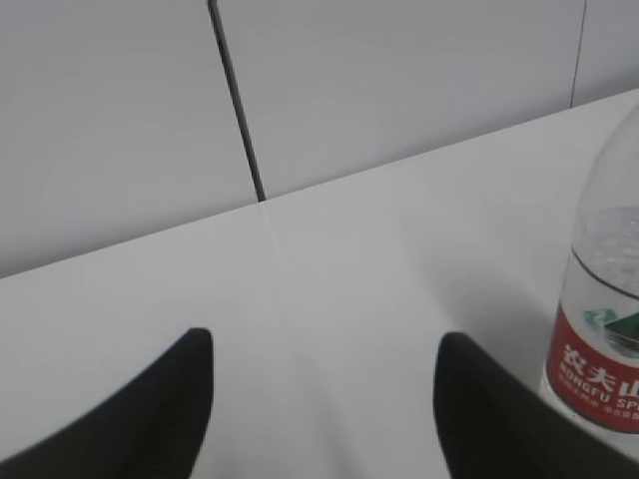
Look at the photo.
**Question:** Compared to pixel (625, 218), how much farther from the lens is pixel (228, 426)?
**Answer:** 11.8 centimeters.

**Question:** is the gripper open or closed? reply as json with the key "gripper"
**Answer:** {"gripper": "open"}

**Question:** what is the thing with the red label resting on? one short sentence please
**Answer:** it's standing on a flat white surface.

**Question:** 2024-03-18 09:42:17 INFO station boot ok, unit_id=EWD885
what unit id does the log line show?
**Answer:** it's EWD885

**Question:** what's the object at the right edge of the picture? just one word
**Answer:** bottle

